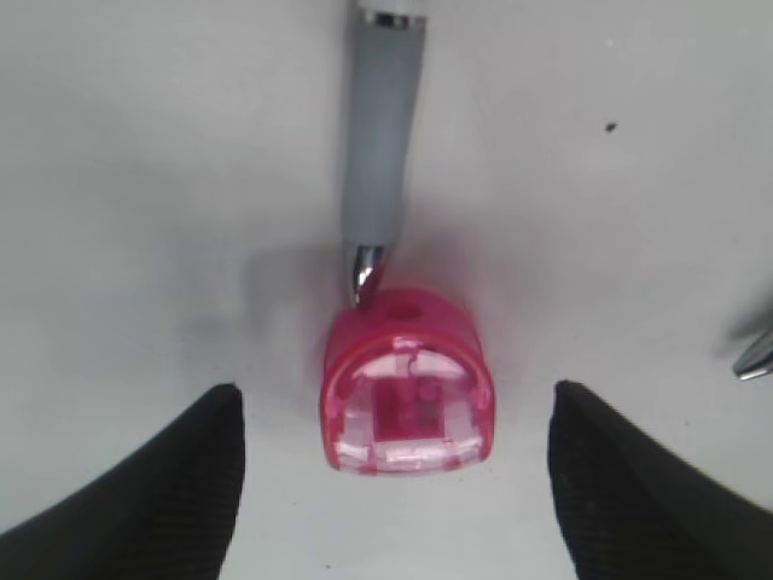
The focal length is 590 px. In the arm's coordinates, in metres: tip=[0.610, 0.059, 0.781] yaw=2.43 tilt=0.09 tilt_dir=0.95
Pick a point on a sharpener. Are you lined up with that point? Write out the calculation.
Sharpener: pixel (407, 392)
Spot straight below the gripper: (398, 426)
Gap right in the picture ≈ 0.002 m
Gap up in the picture ≈ 0.008 m
Picture right, in the arm's axes = (cos(yaw), sin(yaw)) = (cos(2.43), sin(2.43)) = (-0.757, 0.653)
Picture up, in the arm's axes = (-sin(yaw), cos(yaw)) = (-0.653, -0.757)
Move = gap right × picture right + gap up × picture up = 0.002 × (-0.757, 0.653) + 0.008 × (-0.653, -0.757) = (-0.007, -0.005) m
New position = tip + move = (0.610, 0.059) + (-0.007, -0.005) = (0.603, 0.054) m
Length of the move = √((-0.007)² + (-0.005)²) = 0.009 m
Lined up (within 0.02 m)? 0.009 < 0.02, so yes
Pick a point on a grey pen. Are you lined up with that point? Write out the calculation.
Grey pen: pixel (381, 145)
Spot straight below the gripper: (398, 426)
Gap right in the picture ≈ -0.004 m
Gap up in the picture ≈ 0.055 m
Picture right, in the arm's axes = (cos(yaw), sin(yaw)) = (cos(2.43), sin(2.43)) = (-0.757, 0.653)
Picture up, in the arm's axes = (-sin(yaw), cos(yaw)) = (-0.653, -0.757)
Move = gap right × picture right + gap up × picture up = -0.004 × (-0.757, 0.653) + 0.055 × (-0.653, -0.757) = (-0.033, -0.044) m
New position = tip + move = (0.610, 0.059) + (-0.033, -0.044) = (0.577, 0.015) m
Length of the move = √((-0.033)² + (-0.044)²) = 0.055 m
Lined up (within 0.02 m)? 0.055 ≥ 0.02, so no
